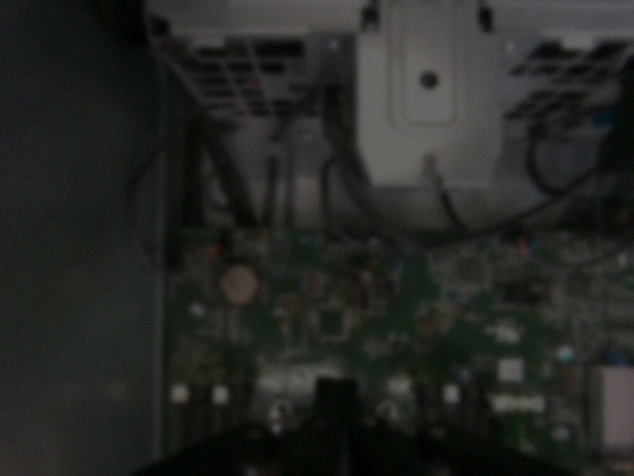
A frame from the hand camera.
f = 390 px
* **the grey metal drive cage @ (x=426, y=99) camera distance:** 131 mm
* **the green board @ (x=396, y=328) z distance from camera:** 210 mm
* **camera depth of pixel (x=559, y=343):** 207 mm
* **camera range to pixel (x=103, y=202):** 155 mm
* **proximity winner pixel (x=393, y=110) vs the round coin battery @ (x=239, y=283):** Pixel (x=393, y=110)
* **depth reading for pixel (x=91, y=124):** 146 mm
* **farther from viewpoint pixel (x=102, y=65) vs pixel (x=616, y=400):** Pixel (x=616, y=400)
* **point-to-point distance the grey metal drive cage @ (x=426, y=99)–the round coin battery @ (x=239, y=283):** 128 mm
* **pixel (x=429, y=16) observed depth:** 131 mm
